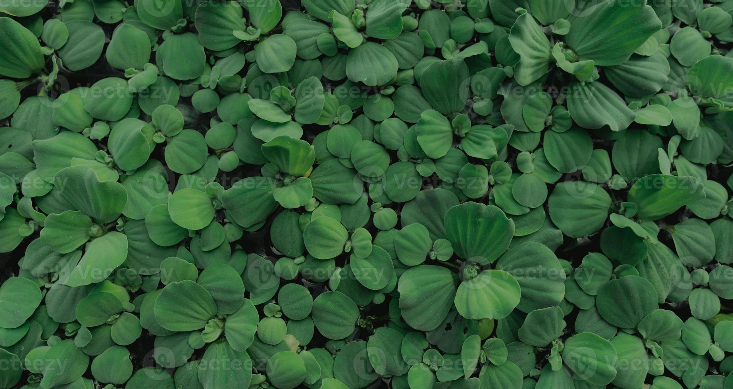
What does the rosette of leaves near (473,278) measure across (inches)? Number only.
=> 4.1
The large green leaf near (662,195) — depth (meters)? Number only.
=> 0.410
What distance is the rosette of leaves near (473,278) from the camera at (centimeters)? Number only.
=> 40.8
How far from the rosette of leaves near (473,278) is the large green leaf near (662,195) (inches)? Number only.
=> 6.2
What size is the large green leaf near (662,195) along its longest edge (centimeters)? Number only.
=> 5.7
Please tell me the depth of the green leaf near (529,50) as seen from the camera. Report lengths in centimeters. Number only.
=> 41.9
